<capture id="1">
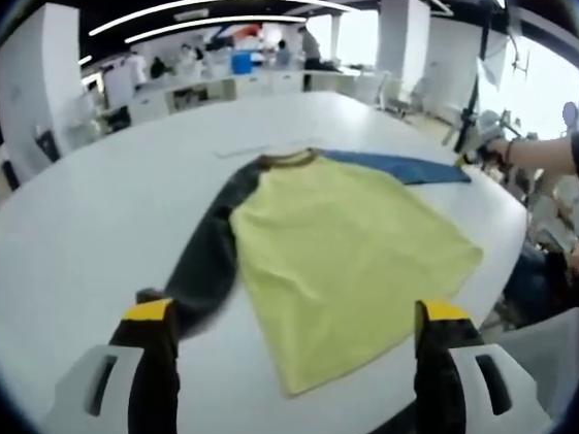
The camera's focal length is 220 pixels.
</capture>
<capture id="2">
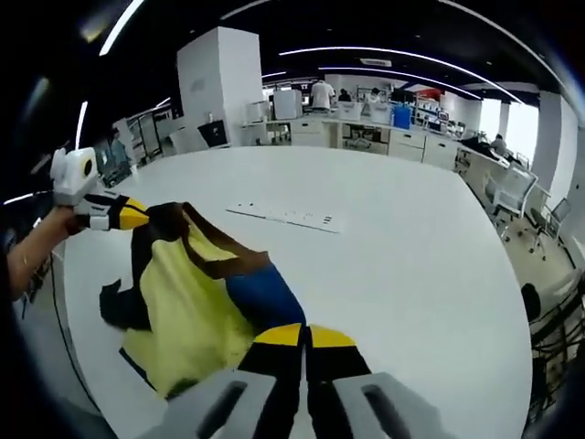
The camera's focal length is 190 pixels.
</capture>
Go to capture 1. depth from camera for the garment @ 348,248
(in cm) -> 30 centimeters.
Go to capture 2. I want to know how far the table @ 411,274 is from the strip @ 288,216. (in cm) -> 28 centimeters.
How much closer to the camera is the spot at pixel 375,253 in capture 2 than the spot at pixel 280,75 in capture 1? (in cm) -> 173 centimeters.
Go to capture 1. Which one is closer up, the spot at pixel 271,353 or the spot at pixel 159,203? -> The spot at pixel 271,353.
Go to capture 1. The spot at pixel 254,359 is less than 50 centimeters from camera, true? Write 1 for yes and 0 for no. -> 1
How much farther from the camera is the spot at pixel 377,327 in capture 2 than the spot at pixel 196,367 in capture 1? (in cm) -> 4 centimeters.
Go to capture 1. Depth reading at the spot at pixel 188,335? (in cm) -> 20 centimeters.
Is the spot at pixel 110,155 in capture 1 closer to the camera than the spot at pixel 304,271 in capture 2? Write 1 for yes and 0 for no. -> 0
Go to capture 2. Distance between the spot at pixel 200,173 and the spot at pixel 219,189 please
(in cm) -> 26 centimeters.
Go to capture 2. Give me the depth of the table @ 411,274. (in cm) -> 28 centimeters.
